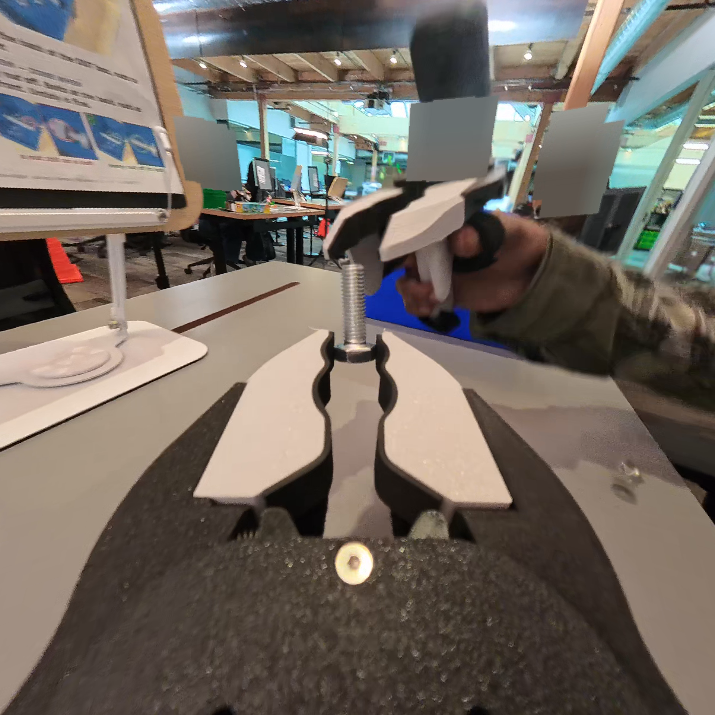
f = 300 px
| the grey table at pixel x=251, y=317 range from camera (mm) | 495 |
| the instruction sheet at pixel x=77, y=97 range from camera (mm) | 254 |
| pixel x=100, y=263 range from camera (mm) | 3194 |
